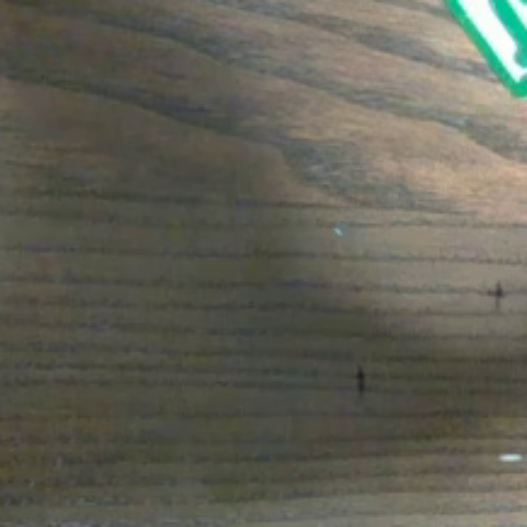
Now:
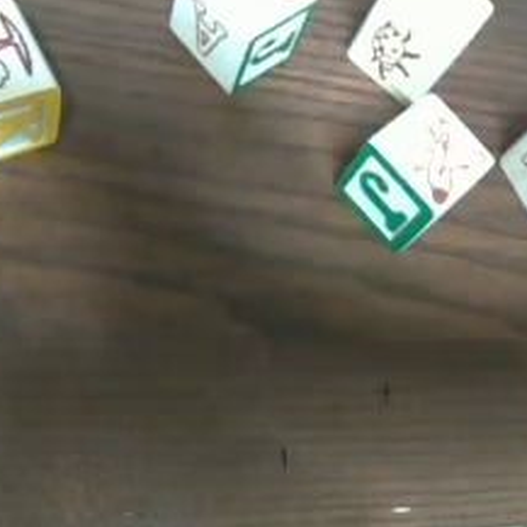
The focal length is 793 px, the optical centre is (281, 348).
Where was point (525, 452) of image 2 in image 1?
out of view
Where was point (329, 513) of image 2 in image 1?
[416, 460]
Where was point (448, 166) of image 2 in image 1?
out of view
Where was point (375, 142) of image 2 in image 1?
out of view
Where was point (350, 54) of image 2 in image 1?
out of view
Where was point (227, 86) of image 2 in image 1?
out of view
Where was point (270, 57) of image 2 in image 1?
out of view
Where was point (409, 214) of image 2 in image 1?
out of view
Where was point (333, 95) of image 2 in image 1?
out of view
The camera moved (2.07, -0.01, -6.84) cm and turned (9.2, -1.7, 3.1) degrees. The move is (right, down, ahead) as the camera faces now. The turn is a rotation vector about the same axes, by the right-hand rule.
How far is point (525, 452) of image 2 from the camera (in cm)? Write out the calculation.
Match in image 1: out of view, so can't triangulate
Estimated depth ~ 24.7 cm
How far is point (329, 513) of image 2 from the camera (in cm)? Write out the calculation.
Match in image 1: (416, 460)
Lens distortion: small
With the camera's turn undone = (416, 460) rotated by (-9.2, 1.7, -3.1) degrees = (455, 586)
Parallax in x = 455 - 329 = 126 px
Pixels from centre = 455 - 281 = 174 px
Depth = (focal length * move right - pixels from centre * move ahead) / parallax = (793 * 2.07 - 174 * (-6.84)) / 126 = (1641.51 - (-1190.16)) / 126 = 2831.67 / 126 = 22.5 cm
